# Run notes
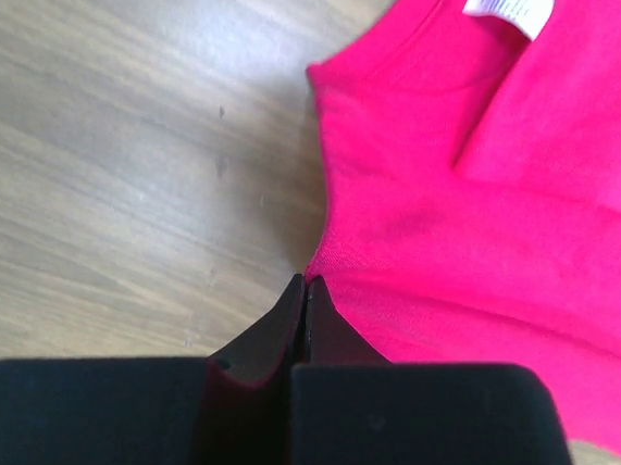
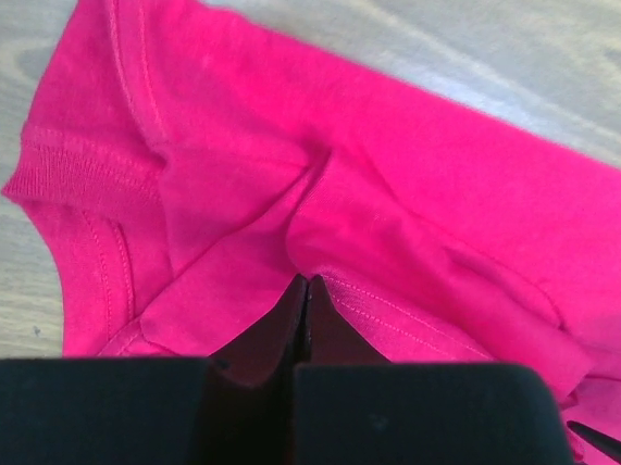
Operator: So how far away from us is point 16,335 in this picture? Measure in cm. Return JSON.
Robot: {"estimate_cm": 18.0}
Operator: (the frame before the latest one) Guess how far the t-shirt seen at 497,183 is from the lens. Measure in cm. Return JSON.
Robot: {"estimate_cm": 22.3}
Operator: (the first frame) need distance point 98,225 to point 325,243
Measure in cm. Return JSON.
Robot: {"estimate_cm": 11.4}
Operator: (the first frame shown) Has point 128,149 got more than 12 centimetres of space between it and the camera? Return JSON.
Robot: {"estimate": true}
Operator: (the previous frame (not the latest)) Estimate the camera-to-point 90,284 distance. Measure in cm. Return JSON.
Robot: {"estimate_cm": 22.4}
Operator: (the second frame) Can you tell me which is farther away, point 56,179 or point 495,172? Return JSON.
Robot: {"estimate": "point 495,172"}
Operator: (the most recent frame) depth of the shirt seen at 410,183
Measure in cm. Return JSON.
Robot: {"estimate_cm": 18.4}
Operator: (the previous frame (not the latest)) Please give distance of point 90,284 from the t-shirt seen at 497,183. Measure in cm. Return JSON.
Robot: {"estimate_cm": 22.1}
